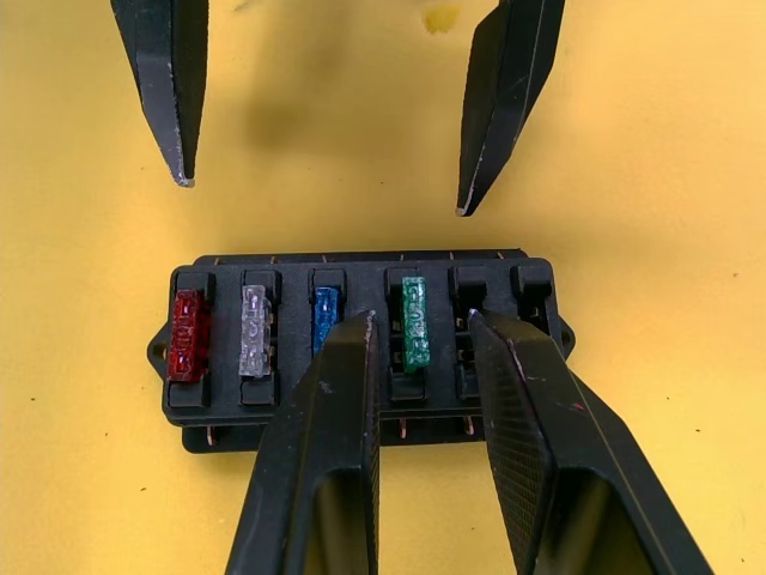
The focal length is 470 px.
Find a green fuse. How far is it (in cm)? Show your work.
Position in the image: (415, 321)
Opposite edges: (412, 275), (417, 368)
Size in the image = √((417 − 412)² + (368 − 275)²) = 93 px
True size ≈ 2.1 cm
Depth = focal length × true size ÷ size in the image = 470 × 2.1 ÷ 93 = 10.6 cm
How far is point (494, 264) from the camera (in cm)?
11.4
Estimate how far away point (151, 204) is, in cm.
13.7
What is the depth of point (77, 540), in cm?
11.5
